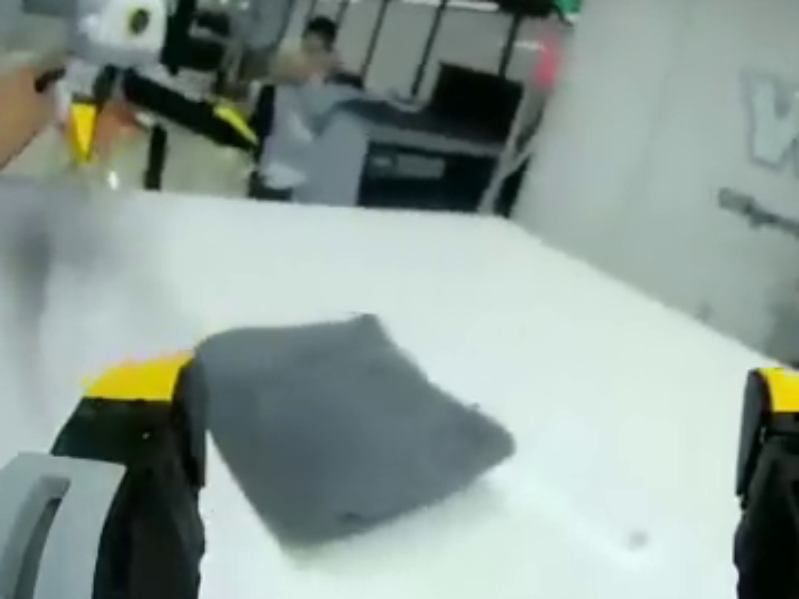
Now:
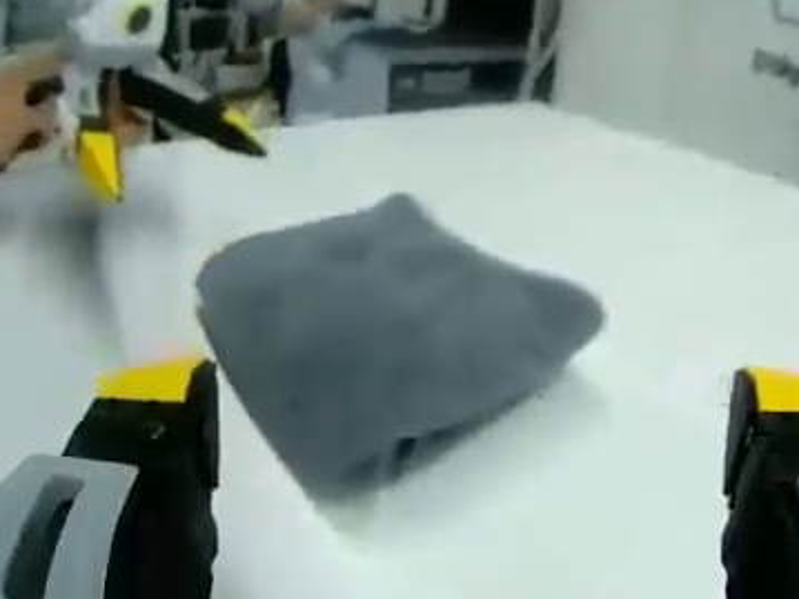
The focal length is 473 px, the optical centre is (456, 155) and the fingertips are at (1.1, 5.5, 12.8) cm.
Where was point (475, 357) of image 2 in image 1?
[409, 459]
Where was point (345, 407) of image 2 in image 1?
[308, 480]
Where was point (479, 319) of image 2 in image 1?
[415, 429]
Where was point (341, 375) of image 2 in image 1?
[305, 453]
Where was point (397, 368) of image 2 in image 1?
[350, 459]
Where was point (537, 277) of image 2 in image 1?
[463, 406]
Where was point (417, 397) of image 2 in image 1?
[362, 482]
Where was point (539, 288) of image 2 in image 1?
[464, 414]
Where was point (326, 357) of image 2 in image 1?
[298, 441]
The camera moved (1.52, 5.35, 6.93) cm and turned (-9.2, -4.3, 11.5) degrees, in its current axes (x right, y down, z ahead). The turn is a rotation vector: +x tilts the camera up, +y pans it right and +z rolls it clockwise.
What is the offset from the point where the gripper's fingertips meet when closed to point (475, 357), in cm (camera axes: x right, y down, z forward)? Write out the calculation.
Same point in image 1: (409, 459)
Lens distortion: significant, but it mostly cancels in the depth
With the camera's turn undone = (409, 459) rotated by (9.2, 4.3, -11.5) degrees = (496, 361)
Disparity in x = 496 - 475 = 21 px
Pixels from centre = 496 - 456 = 40 px
Depth = (focal length * move right - pixels from centre * move ahead) / disparity = (473 * 1.52 - 40 * 6.93) / 21 = (718.96 - 277.2) / 21 = 441.76 / 21 = 21.0 cm
Right of the camera: about 0.9 cm
Down from the camera: about 9.6 cm
Offset = (right, down, depth) - fingertips = (0.9, 9.6, 21.0) - (1.1, 5.5, 12.8) = (-0.2, 4.1, 8.2) cm
Between the fingers? no
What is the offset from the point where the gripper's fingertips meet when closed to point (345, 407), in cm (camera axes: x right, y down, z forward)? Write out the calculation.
Same point in image 1: (308, 480)
Lens distortion: too large to triangulate
Depth by eye: about 18.3 cm
Right of the camera: about -4.9 cm
Down from the camera: about 11.1 cm
Offset = (right, down, depth) - fingertips = (-4.9, 11.1, 18.3) - (1.1, 5.5, 12.8) = (-6.0, 5.6, 5.5) cm
Between the fingers? no
